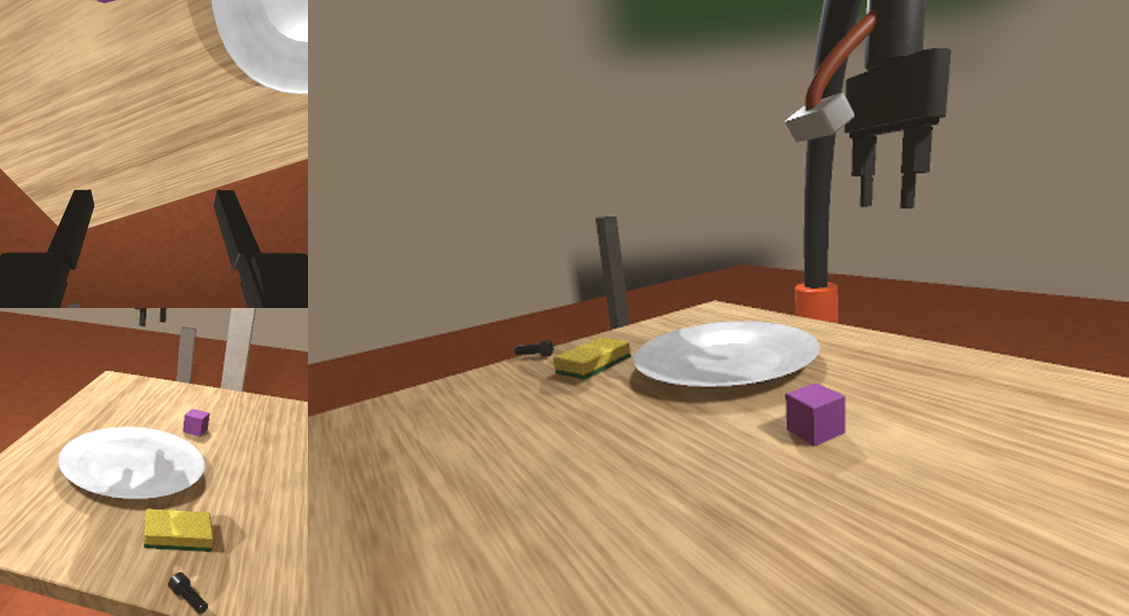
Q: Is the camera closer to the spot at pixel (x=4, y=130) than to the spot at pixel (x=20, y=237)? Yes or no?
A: Yes.
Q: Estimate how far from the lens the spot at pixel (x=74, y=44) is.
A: About 0.25 m.
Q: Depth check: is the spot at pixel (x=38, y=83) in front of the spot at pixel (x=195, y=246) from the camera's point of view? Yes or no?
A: Yes.
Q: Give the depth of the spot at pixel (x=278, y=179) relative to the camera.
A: About 1.53 m.
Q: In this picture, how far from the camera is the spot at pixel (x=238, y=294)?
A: About 2.39 m.
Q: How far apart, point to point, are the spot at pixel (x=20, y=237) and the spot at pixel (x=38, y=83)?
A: About 1.99 m.
